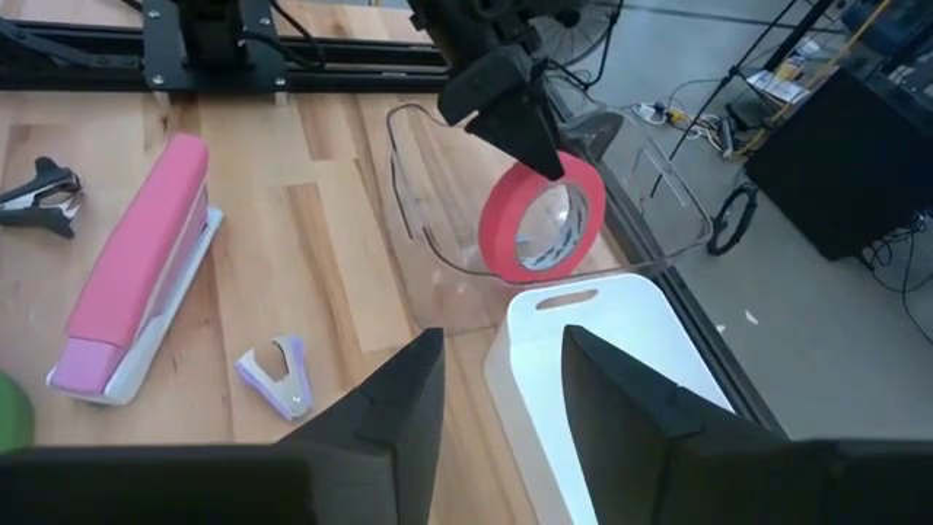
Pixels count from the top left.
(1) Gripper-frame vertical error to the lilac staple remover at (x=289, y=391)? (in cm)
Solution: 13.4 cm down.
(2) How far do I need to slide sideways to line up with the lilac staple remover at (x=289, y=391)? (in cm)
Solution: 12.6 cm to the left.
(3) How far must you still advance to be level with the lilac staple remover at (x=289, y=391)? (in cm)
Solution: Approx. 17.0 cm.
